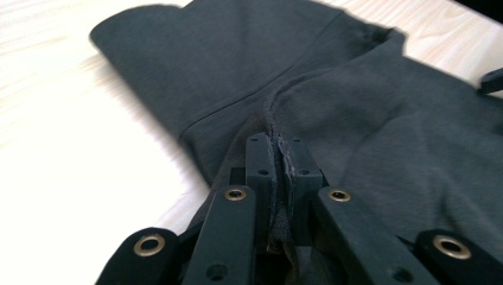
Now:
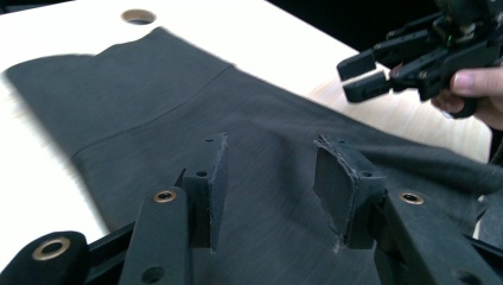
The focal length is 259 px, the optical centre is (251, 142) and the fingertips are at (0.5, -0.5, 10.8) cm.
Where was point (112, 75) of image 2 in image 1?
[205, 30]
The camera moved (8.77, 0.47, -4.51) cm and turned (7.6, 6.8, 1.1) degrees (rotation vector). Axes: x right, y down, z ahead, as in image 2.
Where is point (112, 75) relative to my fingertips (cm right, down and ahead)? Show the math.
In image 1: (205, 30)
Lens distortion: small
Corrected for the turn = (205, 30) rotated by (-7.6, -6.8, -1.1) degrees = (174, 67)
Disparity in x = 174 − 112 = 62 px
Pixels from centre = 174 − 251 = -77 px
Depth = (focal length × move right − pixels from centre × move ahead) ÷ disparity = (259 × 8.77 − (-77) × (-4.51)) ÷ 62 = (2271.43 − 347.27) ÷ 62 = 1924.16 ÷ 62 = 31.0 cm
Right of the camera ≈ -16.9 cm
Down from the camera ≈ -8.2 cm
Offset = (right, down, depth) − fingertips = (-16.9, -8.2, 31.0) − (0.5, -0.5, 10.8) = (-17.4, -7.7, 20.2) cm
Between the fingers? no
